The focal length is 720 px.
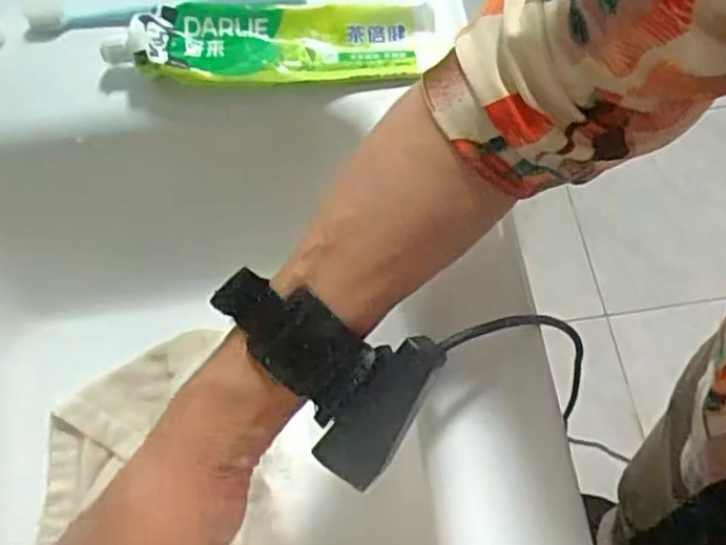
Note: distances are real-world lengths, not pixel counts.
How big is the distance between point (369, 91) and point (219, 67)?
92 mm

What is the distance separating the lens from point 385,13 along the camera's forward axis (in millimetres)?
448

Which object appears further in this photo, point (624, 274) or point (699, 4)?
point (624, 274)

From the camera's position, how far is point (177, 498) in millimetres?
296

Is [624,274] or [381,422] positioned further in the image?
[624,274]

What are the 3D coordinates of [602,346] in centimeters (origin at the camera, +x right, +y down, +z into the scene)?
(41.9, 12.8, 125.9)

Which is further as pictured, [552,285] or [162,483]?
[552,285]

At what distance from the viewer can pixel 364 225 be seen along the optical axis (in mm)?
302

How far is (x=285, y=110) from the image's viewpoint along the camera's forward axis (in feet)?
1.432

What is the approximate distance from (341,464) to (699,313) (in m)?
1.129

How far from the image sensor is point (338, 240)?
304mm

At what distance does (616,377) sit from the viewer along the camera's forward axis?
1.245 m

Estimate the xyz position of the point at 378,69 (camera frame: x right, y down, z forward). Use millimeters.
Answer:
(10, -125, 439)

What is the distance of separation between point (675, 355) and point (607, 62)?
1124mm

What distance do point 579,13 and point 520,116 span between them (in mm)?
48

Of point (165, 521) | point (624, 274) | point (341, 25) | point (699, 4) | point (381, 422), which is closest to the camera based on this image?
point (699, 4)

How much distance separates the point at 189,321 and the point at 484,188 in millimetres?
280

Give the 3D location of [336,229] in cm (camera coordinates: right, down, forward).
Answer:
(-1.1, -1.8, 30.3)

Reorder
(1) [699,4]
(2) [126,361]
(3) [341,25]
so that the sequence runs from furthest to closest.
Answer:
(2) [126,361] > (3) [341,25] > (1) [699,4]

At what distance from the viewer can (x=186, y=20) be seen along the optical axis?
0.431m

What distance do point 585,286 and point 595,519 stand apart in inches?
15.18

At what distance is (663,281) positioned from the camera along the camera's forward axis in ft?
4.108

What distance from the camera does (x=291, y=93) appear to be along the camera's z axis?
17.25 inches
